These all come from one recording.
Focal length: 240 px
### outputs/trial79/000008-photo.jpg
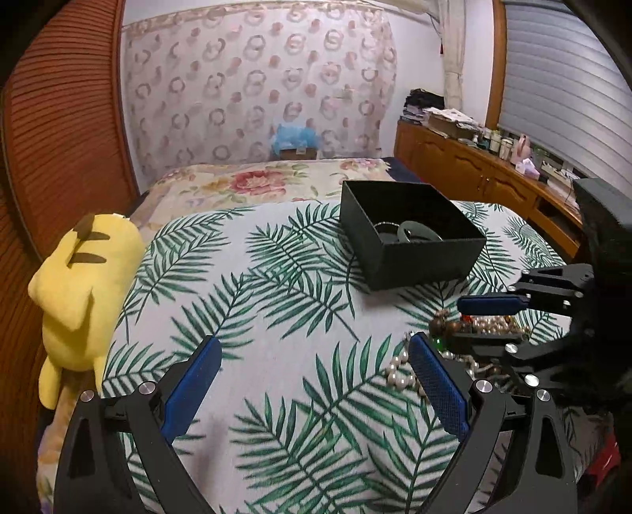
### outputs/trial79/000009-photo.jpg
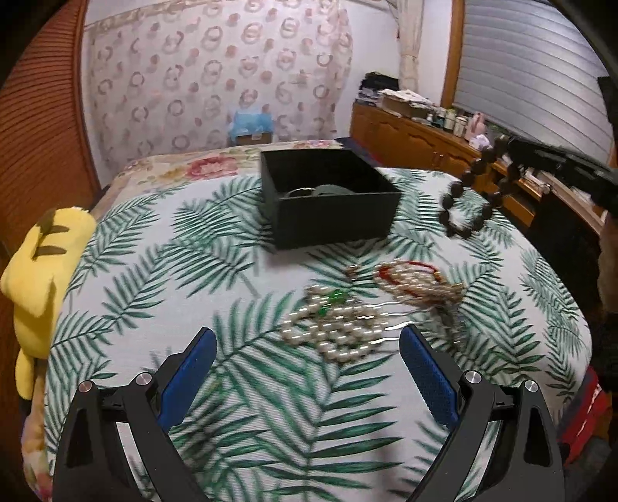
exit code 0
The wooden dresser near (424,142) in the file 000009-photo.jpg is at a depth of 133.9 cm.
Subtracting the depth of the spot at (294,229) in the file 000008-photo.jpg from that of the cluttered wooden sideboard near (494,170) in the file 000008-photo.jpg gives 80.7 cm.
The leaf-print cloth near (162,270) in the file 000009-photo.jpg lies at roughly 19.5 cm from the camera.
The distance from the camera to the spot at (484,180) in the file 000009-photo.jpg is 101.1 cm.
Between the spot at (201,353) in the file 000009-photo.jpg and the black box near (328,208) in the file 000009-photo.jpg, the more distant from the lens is the black box near (328,208) in the file 000009-photo.jpg.
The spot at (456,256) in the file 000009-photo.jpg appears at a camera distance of 24.2 cm.
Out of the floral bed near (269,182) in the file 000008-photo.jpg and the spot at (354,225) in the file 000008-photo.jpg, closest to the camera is the spot at (354,225) in the file 000008-photo.jpg.
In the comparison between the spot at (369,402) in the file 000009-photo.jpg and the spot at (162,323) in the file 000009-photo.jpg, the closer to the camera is the spot at (369,402) in the file 000009-photo.jpg.
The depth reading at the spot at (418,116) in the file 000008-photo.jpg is 169.6 cm.
